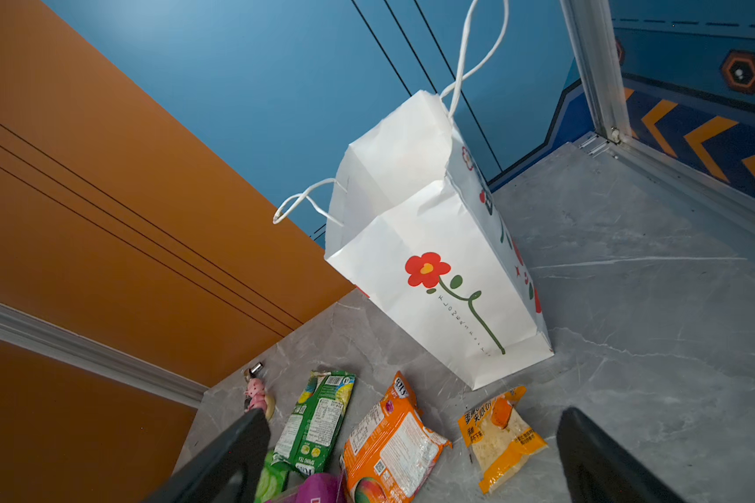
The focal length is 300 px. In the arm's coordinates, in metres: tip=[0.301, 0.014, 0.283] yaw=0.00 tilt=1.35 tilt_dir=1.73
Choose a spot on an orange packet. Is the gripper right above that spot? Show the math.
Orange packet: at (393, 450)
Where the gripper would land: below the image
Gap right in the image: about -0.195 m
Gap up in the image: about 0.082 m
Image right, in the arm's axes = (cos(yaw), sin(yaw)) = (cos(0.00), sin(0.00)) = (1.000, 0.000)
Image up, in the arm's axes = (-sin(yaw), cos(yaw)) = (0.000, 1.000)
Move = gap right * image right + gap up * image up = -0.195 * (1.000, 0.000) + 0.082 * (0.000, 1.000) = (-0.195, 0.082) m
Goal = tip + move = (0.301, 0.014) + (-0.195, 0.082) = (0.106, 0.096) m
Length of the move = sqrt((-0.195)^2 + 0.082^2) = 0.212 m
Lined up (within 0.02 m)? 0.212 >= 0.02, so no
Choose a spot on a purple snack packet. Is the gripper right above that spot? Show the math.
Purple snack packet: at (320, 499)
Where the gripper would land: below the image
Gap right in the image: about -0.283 m
Gap up in the image: about 0.042 m
Image right, in the arm's axes = (cos(yaw), sin(yaw)) = (cos(0.00), sin(0.00)) = (1.000, 0.000)
Image up, in the arm's axes = (-sin(yaw), cos(yaw)) = (0.000, 1.000)
Move = gap right * image right + gap up * image up = -0.283 * (1.000, 0.000) + 0.042 * (0.000, 1.000) = (-0.283, 0.042) m
Goal = tip + move = (0.301, 0.014) + (-0.283, 0.042) = (0.018, 0.056) m
Length of the move = sqrt((-0.283)^2 + 0.042^2) = 0.286 m
Lined up (within 0.02 m)? 0.286 >= 0.02, so no
